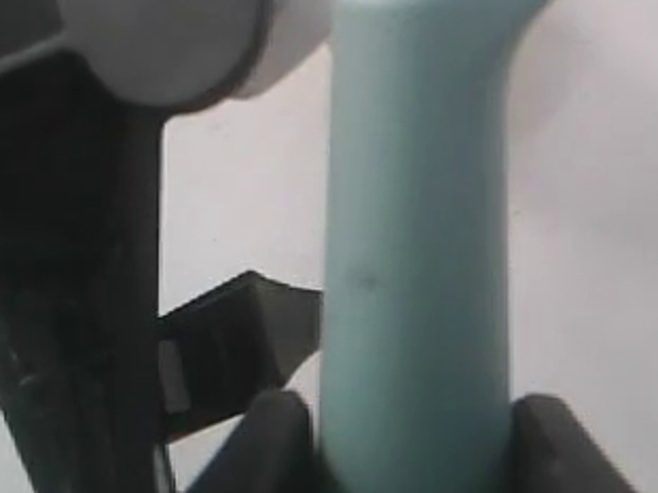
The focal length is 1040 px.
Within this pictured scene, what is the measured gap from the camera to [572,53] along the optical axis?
1.067 ft

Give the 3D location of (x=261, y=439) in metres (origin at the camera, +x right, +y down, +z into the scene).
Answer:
(-0.007, 0.019, 0.105)

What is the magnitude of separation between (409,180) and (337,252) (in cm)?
1.1

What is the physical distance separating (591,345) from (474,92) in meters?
0.237

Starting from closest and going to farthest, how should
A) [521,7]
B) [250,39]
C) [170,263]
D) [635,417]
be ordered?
[521,7] < [250,39] < [635,417] < [170,263]

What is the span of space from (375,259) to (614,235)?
23.6 cm

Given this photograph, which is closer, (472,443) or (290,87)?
(472,443)

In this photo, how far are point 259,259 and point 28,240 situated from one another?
178 millimetres

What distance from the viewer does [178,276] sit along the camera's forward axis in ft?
1.135

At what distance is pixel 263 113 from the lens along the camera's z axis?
0.343 meters

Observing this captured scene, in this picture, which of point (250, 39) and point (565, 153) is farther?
point (565, 153)

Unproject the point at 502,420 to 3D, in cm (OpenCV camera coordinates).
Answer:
(1.8, 1.8, 10.5)

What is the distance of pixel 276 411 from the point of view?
112mm

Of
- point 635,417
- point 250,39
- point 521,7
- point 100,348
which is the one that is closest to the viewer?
point 521,7

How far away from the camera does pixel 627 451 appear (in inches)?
12.53

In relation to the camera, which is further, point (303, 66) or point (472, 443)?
point (303, 66)

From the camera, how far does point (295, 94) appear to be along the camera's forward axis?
13.43 inches

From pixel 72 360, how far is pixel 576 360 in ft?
0.631

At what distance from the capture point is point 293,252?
339mm

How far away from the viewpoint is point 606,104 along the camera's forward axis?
32.3 cm

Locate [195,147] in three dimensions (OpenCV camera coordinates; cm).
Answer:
(-4.4, -3.3, 34.7)

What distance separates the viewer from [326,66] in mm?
340

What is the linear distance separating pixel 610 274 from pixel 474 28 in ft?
0.780
